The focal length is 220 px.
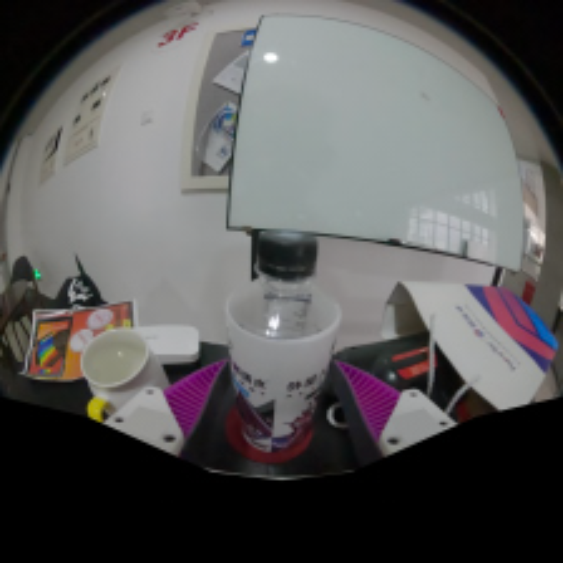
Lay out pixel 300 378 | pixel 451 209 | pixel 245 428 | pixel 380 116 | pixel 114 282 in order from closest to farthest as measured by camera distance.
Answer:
pixel 300 378
pixel 245 428
pixel 380 116
pixel 451 209
pixel 114 282

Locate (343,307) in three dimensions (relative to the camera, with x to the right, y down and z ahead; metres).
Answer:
(0.322, 0.143, 1.125)

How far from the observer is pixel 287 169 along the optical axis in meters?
0.472

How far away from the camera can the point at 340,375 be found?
0.437ft

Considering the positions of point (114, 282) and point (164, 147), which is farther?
point (114, 282)

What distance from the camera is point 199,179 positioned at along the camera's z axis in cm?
86.6

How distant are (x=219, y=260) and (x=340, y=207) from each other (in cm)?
70.5

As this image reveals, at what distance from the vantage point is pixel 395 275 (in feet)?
3.414

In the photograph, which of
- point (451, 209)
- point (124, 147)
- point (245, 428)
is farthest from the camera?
point (124, 147)

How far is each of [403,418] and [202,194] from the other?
3.429 ft

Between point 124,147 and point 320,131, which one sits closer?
point 320,131

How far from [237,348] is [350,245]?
971 millimetres

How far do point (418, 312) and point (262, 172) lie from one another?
1.479 feet

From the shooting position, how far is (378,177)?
463 millimetres

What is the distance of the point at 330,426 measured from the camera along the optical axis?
193mm

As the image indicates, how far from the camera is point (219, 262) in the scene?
1.043 metres

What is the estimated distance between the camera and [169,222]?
3.183 feet

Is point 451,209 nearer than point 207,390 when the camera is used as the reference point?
No

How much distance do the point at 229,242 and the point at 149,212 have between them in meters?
0.480

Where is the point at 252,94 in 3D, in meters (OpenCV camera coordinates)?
(-0.076, -0.486, 0.409)

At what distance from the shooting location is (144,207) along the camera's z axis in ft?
3.075

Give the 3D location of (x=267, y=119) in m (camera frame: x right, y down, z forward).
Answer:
(-0.035, -0.399, 0.434)

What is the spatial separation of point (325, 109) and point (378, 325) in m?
1.109
